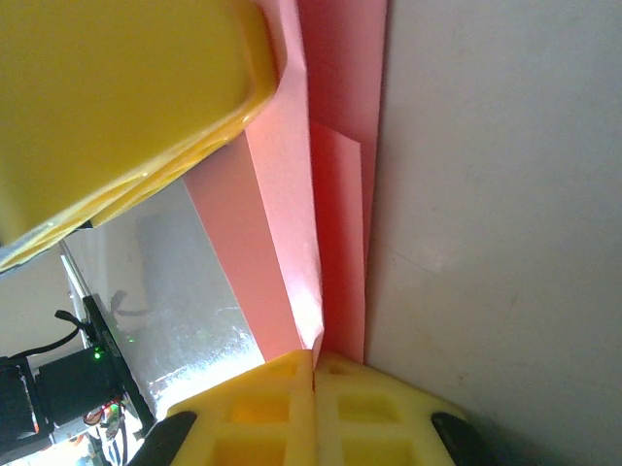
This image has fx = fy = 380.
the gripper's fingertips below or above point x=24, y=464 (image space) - above
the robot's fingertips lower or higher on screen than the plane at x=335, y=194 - lower
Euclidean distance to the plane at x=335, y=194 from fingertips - 1.8 inches
